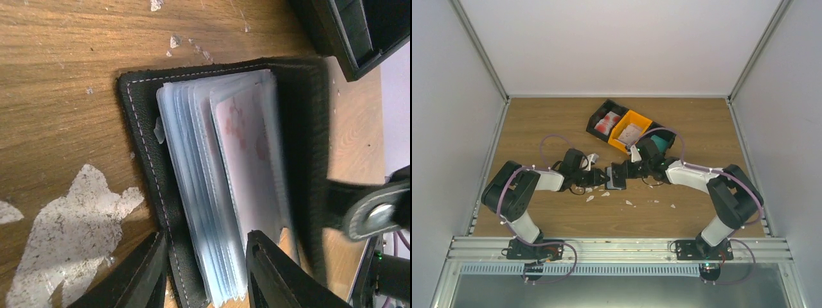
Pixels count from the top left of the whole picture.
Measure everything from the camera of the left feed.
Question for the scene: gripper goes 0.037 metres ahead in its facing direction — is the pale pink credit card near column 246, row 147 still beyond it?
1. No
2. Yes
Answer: 1
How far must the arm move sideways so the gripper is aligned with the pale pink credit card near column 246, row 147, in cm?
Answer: right: 1.6 centimetres
